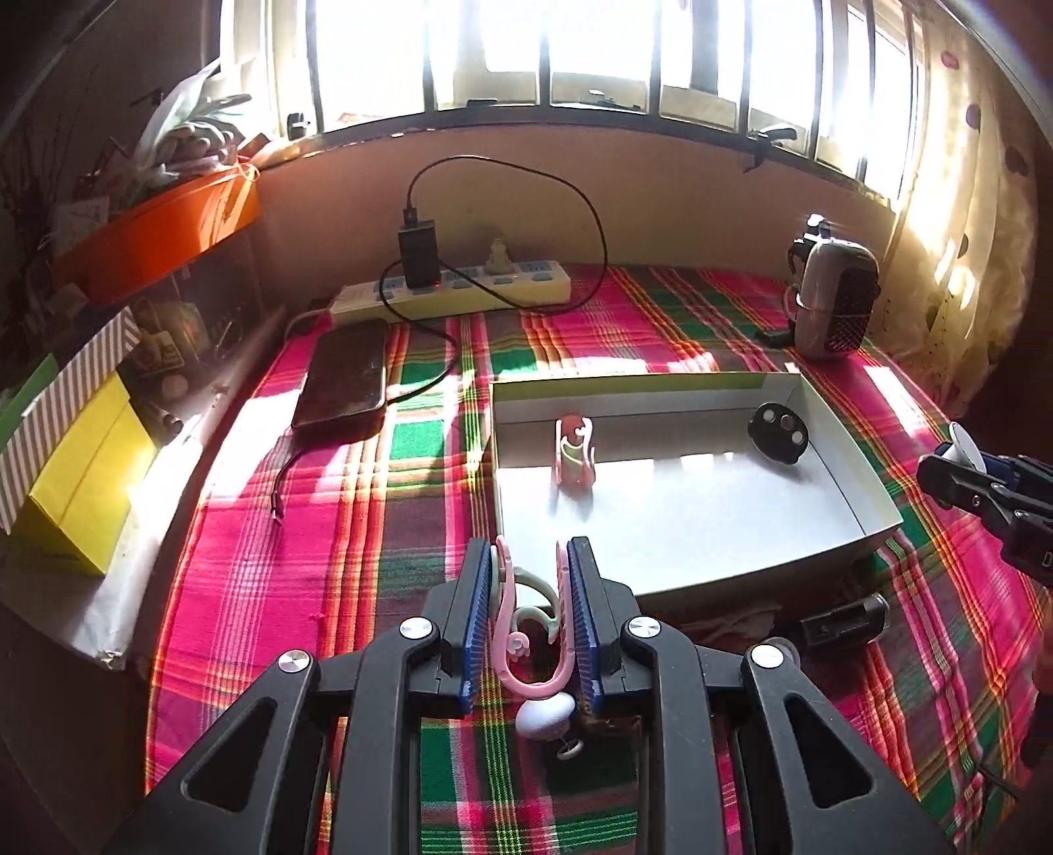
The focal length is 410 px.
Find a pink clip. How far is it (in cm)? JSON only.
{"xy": [576, 455], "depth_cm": 23.5}
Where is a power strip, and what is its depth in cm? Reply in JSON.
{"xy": [535, 283], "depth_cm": 39.2}
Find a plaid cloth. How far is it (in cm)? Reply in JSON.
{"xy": [382, 515], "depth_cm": 22.3}
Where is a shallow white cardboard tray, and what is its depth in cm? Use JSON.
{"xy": [685, 506], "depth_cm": 22.2}
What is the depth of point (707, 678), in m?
0.063
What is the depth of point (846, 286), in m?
0.277
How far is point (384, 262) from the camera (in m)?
0.462
